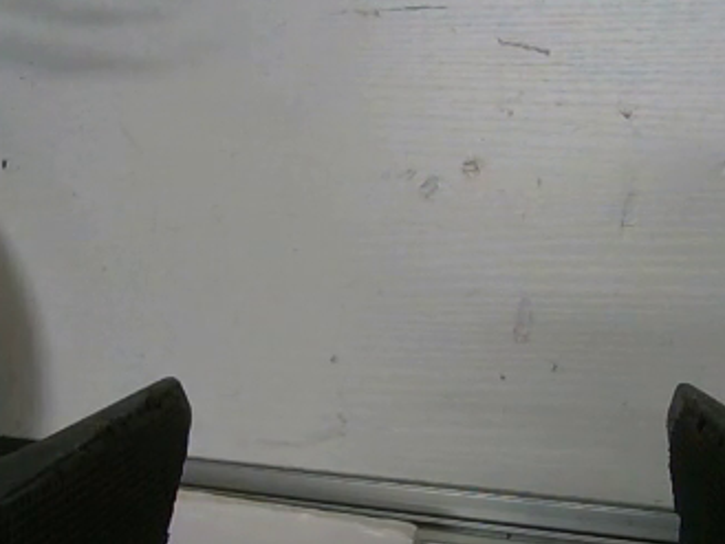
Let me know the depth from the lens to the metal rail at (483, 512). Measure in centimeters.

28.5 cm from the camera.

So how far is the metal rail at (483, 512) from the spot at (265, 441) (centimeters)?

The distance is about 8.2 cm.

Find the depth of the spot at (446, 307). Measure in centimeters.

28.0 cm or so.

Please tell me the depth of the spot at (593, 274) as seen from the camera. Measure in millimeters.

Around 261 mm.

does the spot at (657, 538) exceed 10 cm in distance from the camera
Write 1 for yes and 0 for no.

1

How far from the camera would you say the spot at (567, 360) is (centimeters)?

Estimated at 26.7 cm.

